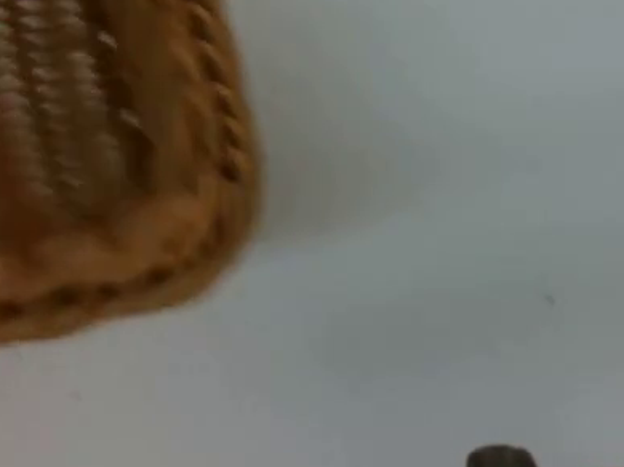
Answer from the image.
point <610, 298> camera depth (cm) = 45.9
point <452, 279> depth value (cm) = 45.0
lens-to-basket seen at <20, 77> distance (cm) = 43.2
